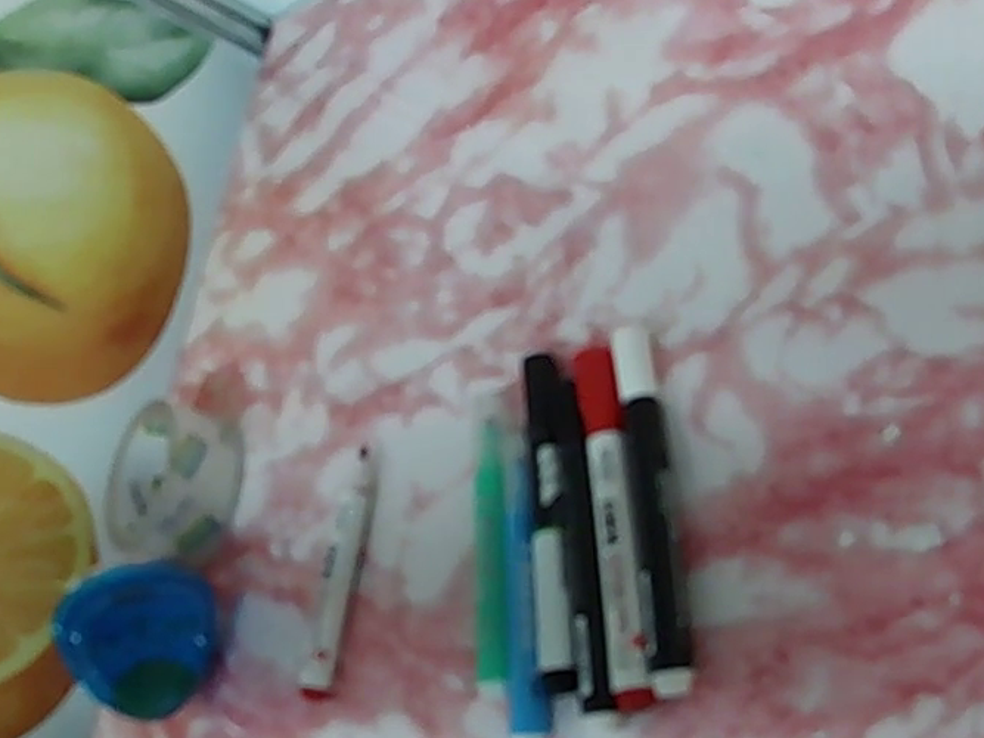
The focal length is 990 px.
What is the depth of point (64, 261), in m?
0.774
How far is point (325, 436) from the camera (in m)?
0.551
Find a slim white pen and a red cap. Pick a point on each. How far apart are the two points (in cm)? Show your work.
Slim white pen: at (353, 520), depth ≈ 48.6 cm
Red cap: at (595, 388), depth ≈ 38.4 cm
Difference in the image plane ≈ 11.7 cm
Depth difference = 48.6 - 38.4 = 10.2 cm
Total distance = √(difference in the image plane² + depth difference²) = √(11.7² + 10.2²) = 15.5 cm
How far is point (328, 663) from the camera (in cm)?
47.2
